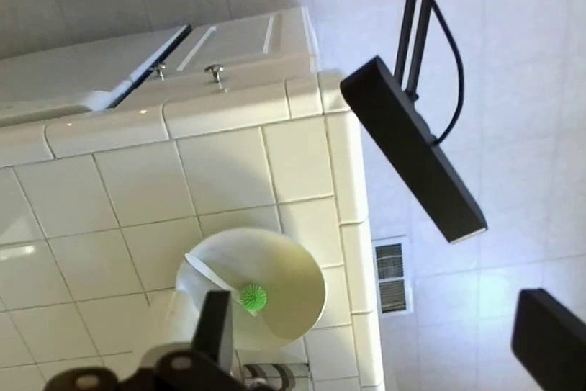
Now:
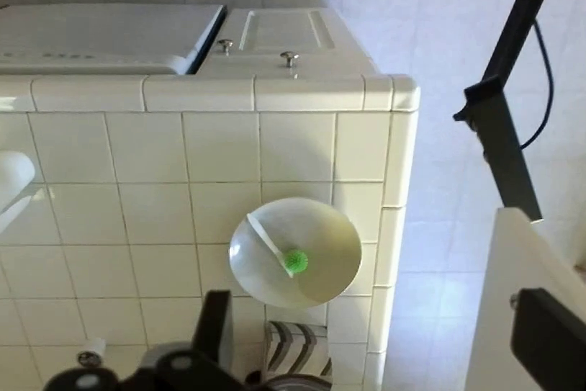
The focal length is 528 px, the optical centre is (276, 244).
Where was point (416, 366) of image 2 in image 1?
[465, 372]
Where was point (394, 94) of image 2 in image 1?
[322, 94]
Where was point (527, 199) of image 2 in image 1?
[455, 208]
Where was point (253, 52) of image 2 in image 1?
[190, 72]
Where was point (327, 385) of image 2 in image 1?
out of view
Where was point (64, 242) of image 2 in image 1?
[8, 307]
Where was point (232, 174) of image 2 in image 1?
[163, 212]
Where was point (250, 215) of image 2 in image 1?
[189, 255]
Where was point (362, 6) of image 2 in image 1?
[336, 0]
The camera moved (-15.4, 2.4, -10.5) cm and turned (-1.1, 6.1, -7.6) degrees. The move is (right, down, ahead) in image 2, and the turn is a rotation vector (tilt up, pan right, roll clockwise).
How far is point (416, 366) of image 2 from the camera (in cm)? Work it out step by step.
Same point in image 1: (465, 372)
Lens distortion: small
Without the rotation = (465, 372) rotated by (1.1, -6.1, 7.6) degrees = (386, 377)
Shift in x = 386 - 416 = -30 px
Pixels from centre = 386 - 276 = 110 px
Depth = (focal length * move right - pixels from centre * move ahead) / shift = (528 * (-15.4) - 110 * (-10.5)) / (-30) = (-8131.2 - (-1155)) / (-30) = -6976.2 / (-30) = 232.5 cm
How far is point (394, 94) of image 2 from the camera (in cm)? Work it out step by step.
Same point in image 1: (322, 94)
Lens distortion: small
Without the rotation = (322, 94) rotated by (1.1, -6.1, 7.6) degrees = (286, 88)
Shift in x = 286 - 394 = -108 px
Pixels from centre = 286 - 276 = 10 px
Depth = (focal length * move right - pixels from centre * move ahead) / shift = (528 * (-15.4) - 10 * (-10.5)) / (-108) = (-8131.2 - (-105)) / (-108) = -8026.2 / (-108) = 74.3 cm
